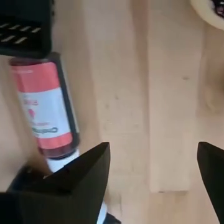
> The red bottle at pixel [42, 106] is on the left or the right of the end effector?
Left
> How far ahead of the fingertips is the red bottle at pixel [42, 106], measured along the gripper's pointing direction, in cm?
3.8 centimetres
